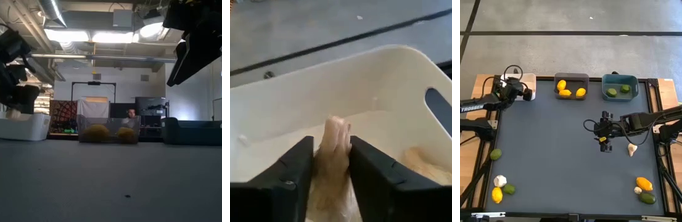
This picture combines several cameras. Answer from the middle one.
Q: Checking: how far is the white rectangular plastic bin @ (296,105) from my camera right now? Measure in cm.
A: 18.0
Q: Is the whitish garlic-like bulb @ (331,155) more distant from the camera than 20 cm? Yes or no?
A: No
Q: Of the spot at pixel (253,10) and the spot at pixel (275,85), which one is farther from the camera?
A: spot at pixel (253,10)
